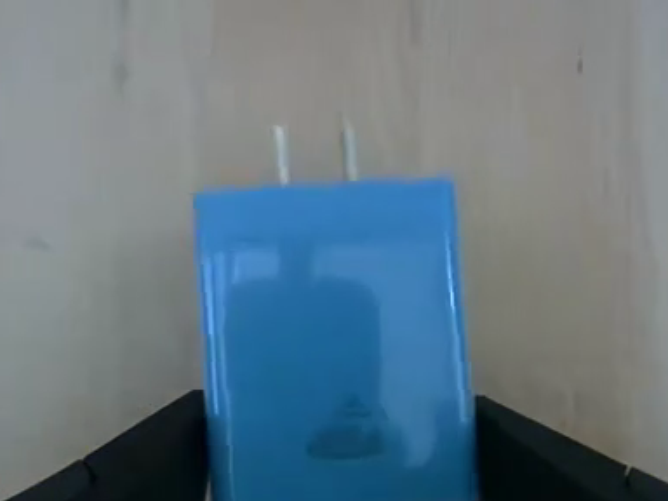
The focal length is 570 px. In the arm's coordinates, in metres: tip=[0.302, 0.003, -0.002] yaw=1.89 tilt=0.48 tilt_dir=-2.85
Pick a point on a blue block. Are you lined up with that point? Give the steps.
Blue block: at (340, 399)
Where the gripper would land: (333, 417)
Gap right in the picture ≈ -0.001 m
Gap up in the picture ≈ 0.003 m
Picture right, in the arm's axes = (cos(yaw), sin(yaw)) = (cos(1.89), sin(1.89)) = (-0.314, 0.949)
Picture up, in the arm's axes = (-sin(yaw), cos(yaw)) = (-0.949, -0.314)
Move = gap right * picture right + gap up * picture up = -0.001 * (-0.314, 0.949) + 0.003 * (-0.949, -0.314) = (-0.003, -0.002) m
Target = tip + move = (0.302, 0.003) + (-0.003, -0.002) = (0.299, 0.001) m
Distance to move = sqrt((-0.003)^2 + (-0.002)^2) = 0.004 m
Lined up (within 0.02 m)? 0.004 < 0.02, so yes
